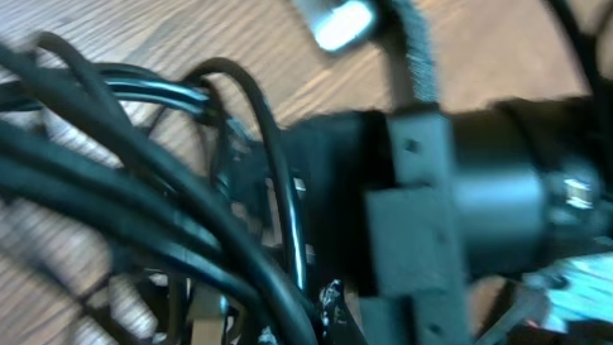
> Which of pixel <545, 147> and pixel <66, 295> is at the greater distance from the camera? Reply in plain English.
I'd go with pixel <66, 295>.
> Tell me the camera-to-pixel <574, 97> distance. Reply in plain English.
I'd estimate 129 mm.
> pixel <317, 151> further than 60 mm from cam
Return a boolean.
true
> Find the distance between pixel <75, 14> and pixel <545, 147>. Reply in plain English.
It comes to 344 mm.
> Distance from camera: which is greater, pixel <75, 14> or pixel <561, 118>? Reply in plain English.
Pixel <75, 14> is deeper.
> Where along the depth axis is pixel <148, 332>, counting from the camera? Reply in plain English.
It's roughly 318 mm from the lens.
